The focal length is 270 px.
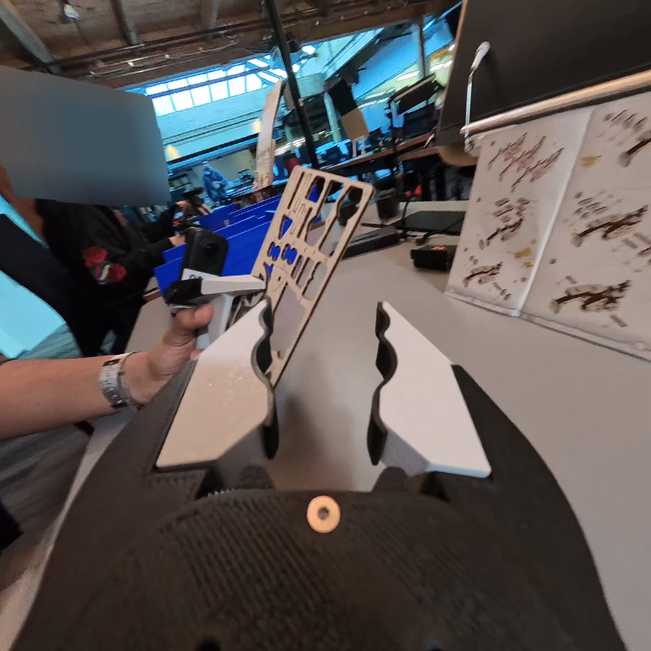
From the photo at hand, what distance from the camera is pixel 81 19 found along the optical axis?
3684mm

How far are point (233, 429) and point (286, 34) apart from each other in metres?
7.16

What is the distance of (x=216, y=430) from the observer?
0.226 ft

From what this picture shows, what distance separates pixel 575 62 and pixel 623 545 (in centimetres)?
32.8

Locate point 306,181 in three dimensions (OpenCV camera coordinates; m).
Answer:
(-0.013, -0.102, 0.192)

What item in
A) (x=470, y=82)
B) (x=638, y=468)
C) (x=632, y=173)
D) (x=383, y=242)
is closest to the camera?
(x=638, y=468)

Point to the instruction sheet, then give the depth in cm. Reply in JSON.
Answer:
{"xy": [563, 225], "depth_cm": 22.1}

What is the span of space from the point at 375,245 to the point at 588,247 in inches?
13.52

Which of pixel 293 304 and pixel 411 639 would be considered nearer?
pixel 411 639

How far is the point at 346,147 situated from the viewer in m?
4.90

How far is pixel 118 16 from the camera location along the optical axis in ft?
12.61

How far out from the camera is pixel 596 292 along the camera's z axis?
20.4 cm

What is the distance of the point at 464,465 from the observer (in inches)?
2.43

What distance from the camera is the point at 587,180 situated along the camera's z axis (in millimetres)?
206

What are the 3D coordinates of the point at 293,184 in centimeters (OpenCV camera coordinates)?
(-2.4, -10.5, 20.4)

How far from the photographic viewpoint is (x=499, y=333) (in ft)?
0.81

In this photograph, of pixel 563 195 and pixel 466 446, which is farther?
pixel 563 195

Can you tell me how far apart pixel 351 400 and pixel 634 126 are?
275 mm
